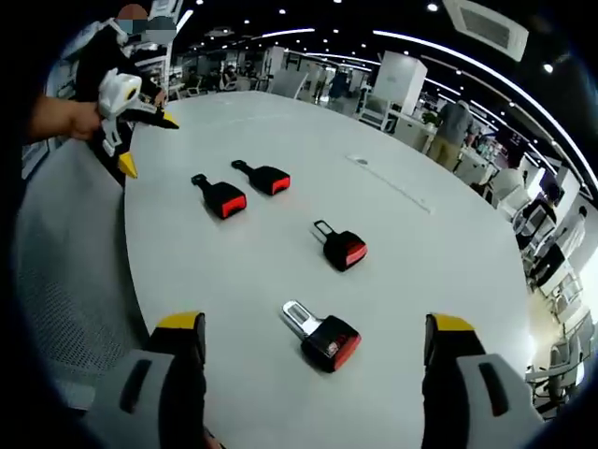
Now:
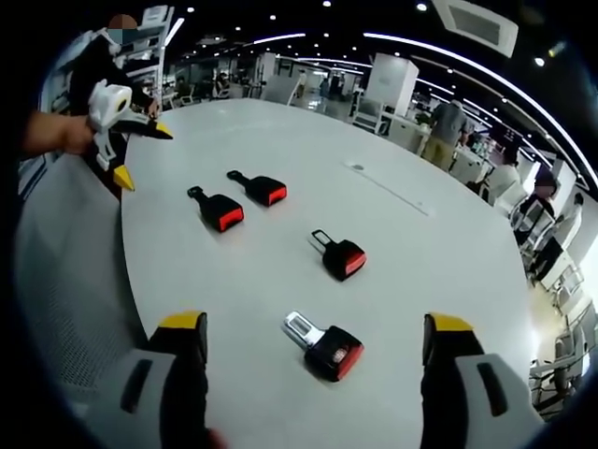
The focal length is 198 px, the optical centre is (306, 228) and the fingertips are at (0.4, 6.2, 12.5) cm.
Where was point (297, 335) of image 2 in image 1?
[295, 323]
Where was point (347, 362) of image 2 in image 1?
[344, 352]
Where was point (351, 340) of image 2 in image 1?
[349, 330]
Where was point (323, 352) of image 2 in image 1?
[320, 341]
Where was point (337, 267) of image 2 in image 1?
[338, 258]
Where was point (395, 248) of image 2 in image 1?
[397, 242]
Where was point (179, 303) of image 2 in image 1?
[179, 291]
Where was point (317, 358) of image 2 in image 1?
[314, 347]
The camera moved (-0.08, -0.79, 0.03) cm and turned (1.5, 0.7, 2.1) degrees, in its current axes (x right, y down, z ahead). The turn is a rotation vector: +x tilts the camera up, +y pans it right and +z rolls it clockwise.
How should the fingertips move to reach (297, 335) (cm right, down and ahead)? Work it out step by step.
Match in image 1: (295, 323)
Lens distortion: small
With the camera's turn undone = (295, 323) rotated by (-1.5, -0.7, -2.1) degrees = (296, 330)
Shift in y = 330 − 335 = -5 px, too small to triangulate
Estimated depth ≈ 19.4 cm
Right of the camera ≈ -1.0 cm
Down from the camera ≈ 11.7 cm
From the fingertips = (right, down, depth) − fingertips = (-1.0, 11.7, 19.4) − (0.4, 6.2, 12.5) = (-1.4, 5.5, 6.9) cm
Is that point where the fingertips would close? no
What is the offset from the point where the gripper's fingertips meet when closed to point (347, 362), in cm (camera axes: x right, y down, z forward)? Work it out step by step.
Match in image 1: (344, 352)
Lens distortion: too large to triangulate
Estimated depth ≈ 15.4 cm
Right of the camera ≈ 3.9 cm
Down from the camera ≈ 12.7 cm
From the fingertips = (right, down, depth) − fingertips = (3.9, 12.7, 15.4) − (0.4, 6.2, 12.5) = (3.5, 6.5, 2.9) cm
Is that point where the fingertips would close? no
